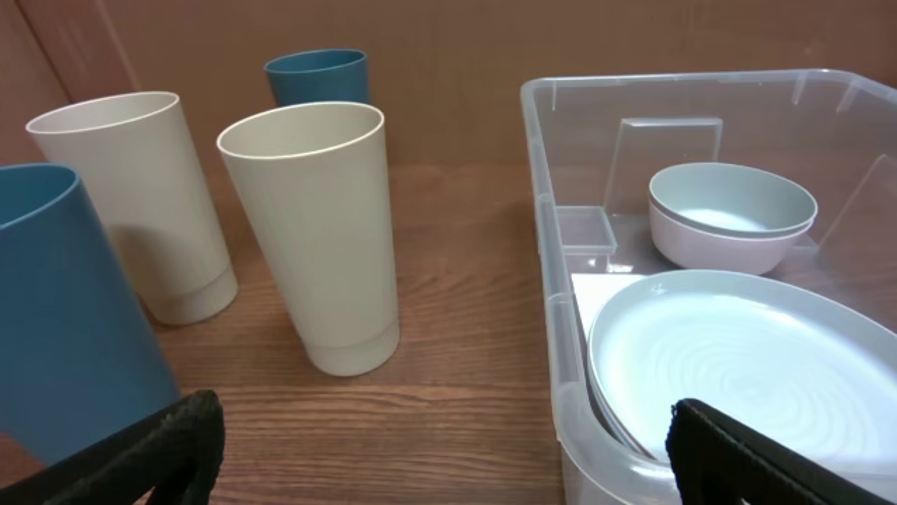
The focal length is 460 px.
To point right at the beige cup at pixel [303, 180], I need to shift 7.1 centimeters to the left and 0.7 centimeters up.
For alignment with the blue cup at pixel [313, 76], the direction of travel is left.
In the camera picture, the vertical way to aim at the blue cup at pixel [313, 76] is up.
